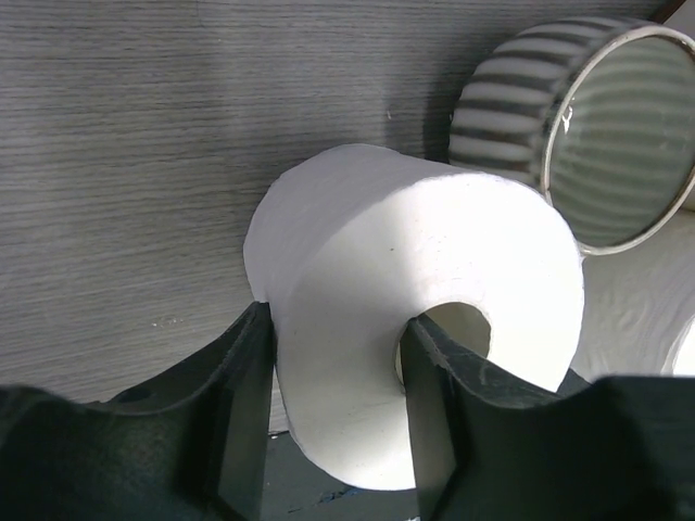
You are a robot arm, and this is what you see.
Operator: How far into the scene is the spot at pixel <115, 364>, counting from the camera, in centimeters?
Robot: approximately 20.3 cm
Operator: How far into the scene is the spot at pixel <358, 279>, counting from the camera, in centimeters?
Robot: approximately 11.6 cm
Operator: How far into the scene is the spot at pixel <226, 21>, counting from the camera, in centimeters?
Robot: approximately 17.2 cm
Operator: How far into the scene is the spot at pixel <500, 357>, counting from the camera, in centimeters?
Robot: approximately 14.1 cm
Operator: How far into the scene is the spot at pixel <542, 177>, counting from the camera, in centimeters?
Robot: approximately 16.1 cm
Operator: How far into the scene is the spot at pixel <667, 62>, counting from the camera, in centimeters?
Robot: approximately 16.7 cm
